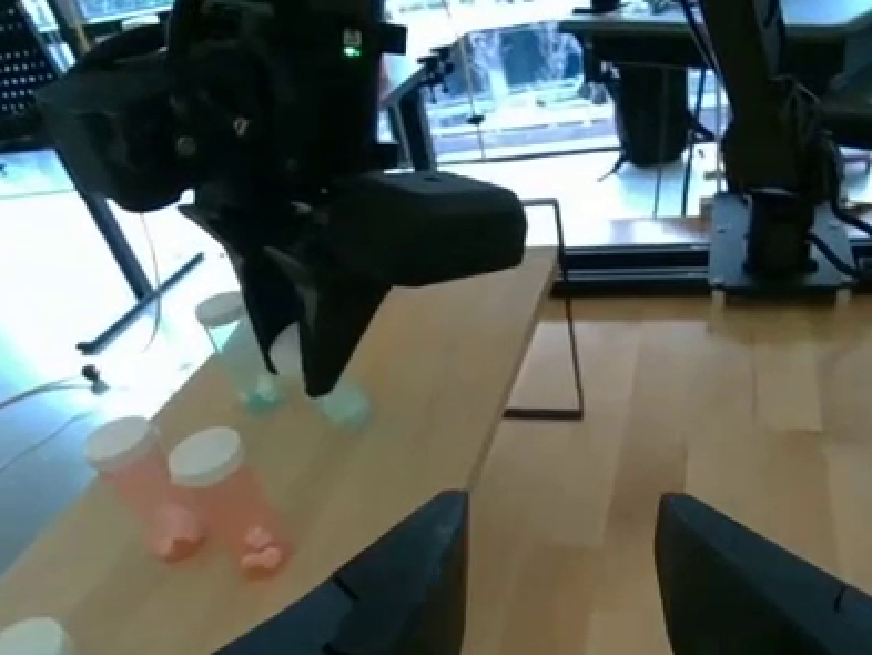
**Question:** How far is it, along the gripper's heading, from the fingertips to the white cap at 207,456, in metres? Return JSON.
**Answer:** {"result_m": 0.151}

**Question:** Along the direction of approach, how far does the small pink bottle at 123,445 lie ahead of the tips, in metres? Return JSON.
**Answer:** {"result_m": 0.168}

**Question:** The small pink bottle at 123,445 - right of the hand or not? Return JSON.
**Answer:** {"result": false}

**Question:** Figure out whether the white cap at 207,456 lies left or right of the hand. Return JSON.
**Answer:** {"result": "left"}

